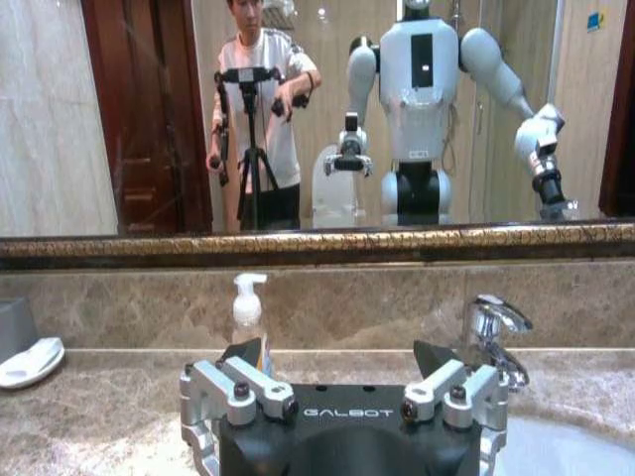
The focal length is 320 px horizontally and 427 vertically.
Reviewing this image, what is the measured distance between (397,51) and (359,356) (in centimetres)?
51.8

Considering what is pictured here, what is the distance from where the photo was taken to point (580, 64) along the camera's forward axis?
1740mm

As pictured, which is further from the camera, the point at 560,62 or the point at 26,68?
the point at 560,62

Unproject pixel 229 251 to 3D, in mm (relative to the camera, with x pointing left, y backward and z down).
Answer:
(165, -582, 14)

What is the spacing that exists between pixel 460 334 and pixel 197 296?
19.44 inches

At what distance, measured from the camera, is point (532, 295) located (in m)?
0.57

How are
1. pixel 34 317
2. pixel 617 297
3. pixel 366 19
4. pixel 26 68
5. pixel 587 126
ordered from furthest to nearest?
pixel 366 19
pixel 587 126
pixel 26 68
pixel 34 317
pixel 617 297

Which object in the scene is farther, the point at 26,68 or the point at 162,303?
the point at 26,68

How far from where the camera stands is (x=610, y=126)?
1.59 meters

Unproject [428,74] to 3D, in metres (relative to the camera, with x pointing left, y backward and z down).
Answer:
(-0.245, -0.739, -0.285)

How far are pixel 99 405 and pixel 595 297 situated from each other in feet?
2.79

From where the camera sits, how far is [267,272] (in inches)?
23.55

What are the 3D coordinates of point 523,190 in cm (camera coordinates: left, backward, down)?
(-136.7, -217.8, -25.3)

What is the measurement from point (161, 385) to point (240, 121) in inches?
30.62

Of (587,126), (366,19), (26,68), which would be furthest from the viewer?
(366,19)

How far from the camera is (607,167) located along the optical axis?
1.60 meters

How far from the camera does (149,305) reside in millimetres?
627

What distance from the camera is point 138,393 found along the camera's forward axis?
0.54 meters

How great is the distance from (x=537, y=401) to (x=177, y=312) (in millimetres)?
628

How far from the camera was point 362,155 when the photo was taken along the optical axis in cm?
66.0

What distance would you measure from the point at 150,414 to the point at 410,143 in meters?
0.67

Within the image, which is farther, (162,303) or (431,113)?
(431,113)

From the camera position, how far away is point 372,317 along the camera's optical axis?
60.1 centimetres
